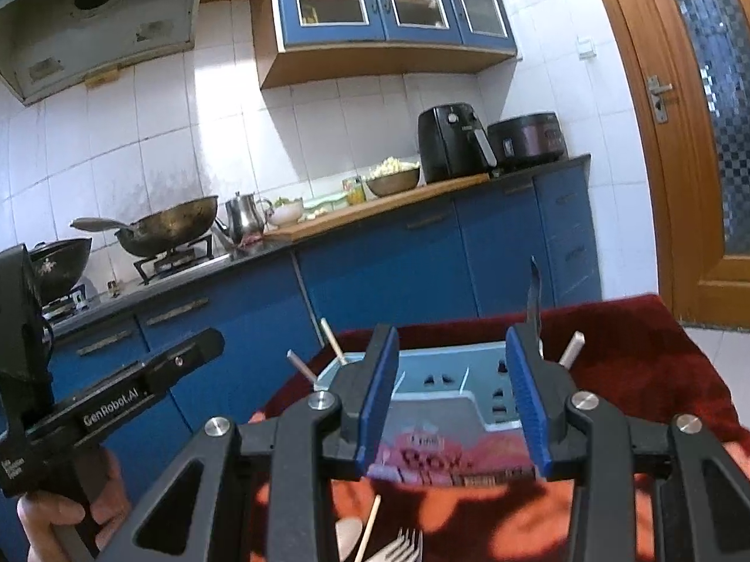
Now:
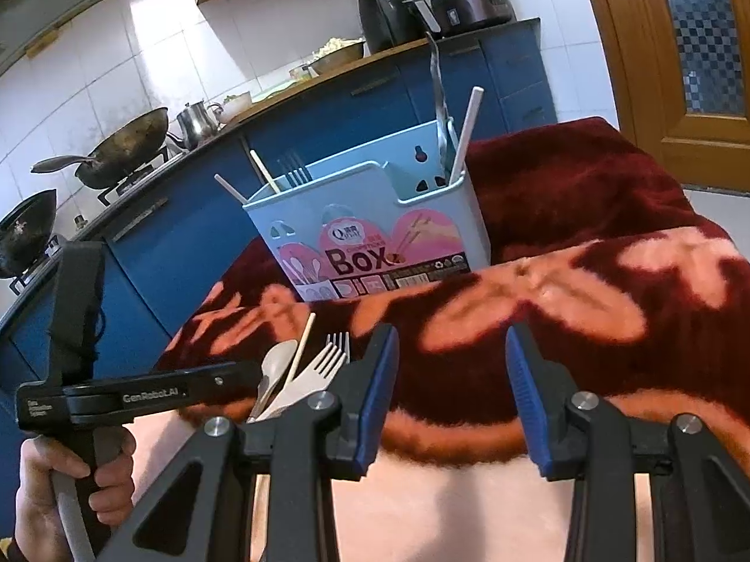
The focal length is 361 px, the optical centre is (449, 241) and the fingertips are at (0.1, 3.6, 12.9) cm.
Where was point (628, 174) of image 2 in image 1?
[685, 386]
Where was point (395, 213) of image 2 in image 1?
[479, 435]
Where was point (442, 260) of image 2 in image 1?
[512, 470]
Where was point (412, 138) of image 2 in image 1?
[495, 354]
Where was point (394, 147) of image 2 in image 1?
[477, 358]
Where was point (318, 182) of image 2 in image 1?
[411, 399]
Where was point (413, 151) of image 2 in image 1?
[496, 365]
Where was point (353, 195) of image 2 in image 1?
[442, 417]
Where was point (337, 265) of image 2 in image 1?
[408, 460]
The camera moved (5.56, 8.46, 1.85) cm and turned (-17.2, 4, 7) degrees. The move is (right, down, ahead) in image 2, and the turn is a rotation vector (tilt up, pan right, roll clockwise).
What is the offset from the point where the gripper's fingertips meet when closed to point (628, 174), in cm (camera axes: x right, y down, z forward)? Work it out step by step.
Match in image 1: (685, 386)
Lens distortion: too large to triangulate
Depth: about 30.2 cm
Right of the camera: about 16.6 cm
Down from the camera: about -6.3 cm
From the fingertips = (right, down, depth) - fingertips = (16.6, -6.3, 30.2) - (0.1, 3.6, 12.9) = (16.5, -9.9, 17.3) cm
Between the fingers? no
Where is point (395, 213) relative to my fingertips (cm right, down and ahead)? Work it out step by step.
Match in image 1: (479, 435)
Lens distortion: too large to triangulate
Depth: about 25.7 cm
Right of the camera = (x - centre x) * depth / focal length = (395 - 449) * 25.7 / 361 = -3.8 cm
Down from the camera = (y - centre y) * depth / focal length = (213 - 241) * 25.7 / 361 = -2.0 cm
From the fingertips = (right, down, depth) - fingertips = (-3.8, -2.0, 25.7) - (0.1, 3.6, 12.9) = (-3.9, -5.6, 12.8) cm
Between the fingers? no
